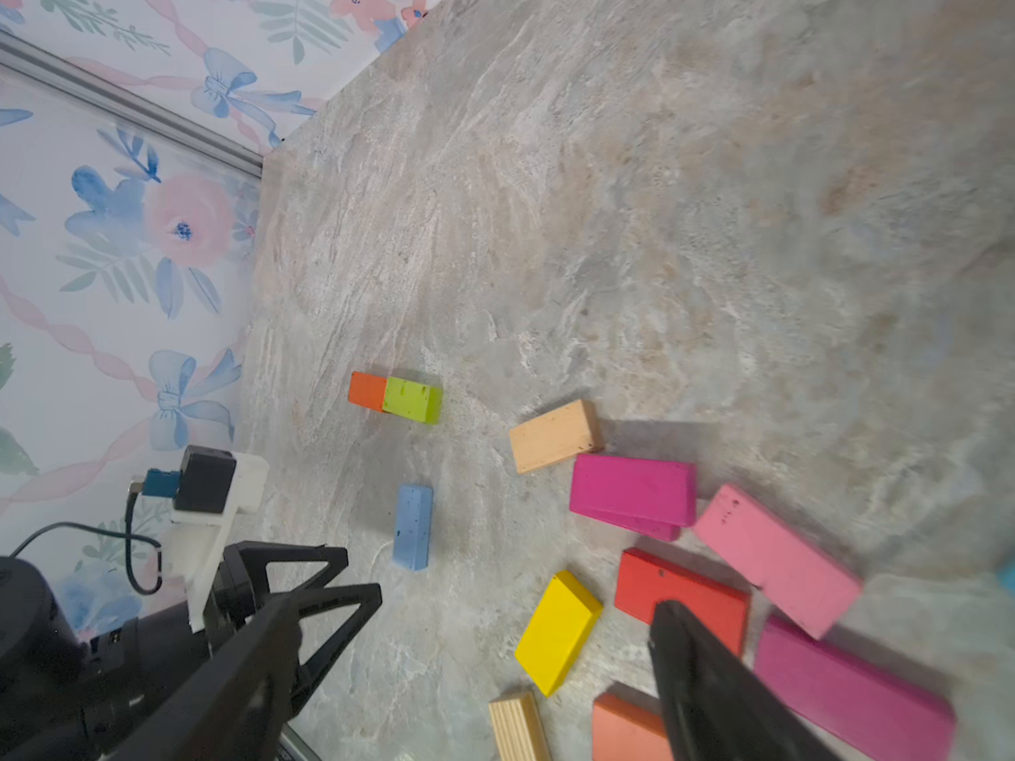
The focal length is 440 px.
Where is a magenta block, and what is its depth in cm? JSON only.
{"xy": [881, 714], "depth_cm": 17.2}
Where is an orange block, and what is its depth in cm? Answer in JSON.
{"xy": [366, 395], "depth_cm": 42.7}
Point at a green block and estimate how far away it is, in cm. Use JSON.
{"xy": [410, 400], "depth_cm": 38.2}
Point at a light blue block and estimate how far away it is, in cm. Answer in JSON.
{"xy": [414, 505], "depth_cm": 36.4}
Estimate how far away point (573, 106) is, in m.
0.326
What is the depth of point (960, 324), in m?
0.181
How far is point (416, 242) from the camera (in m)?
0.430
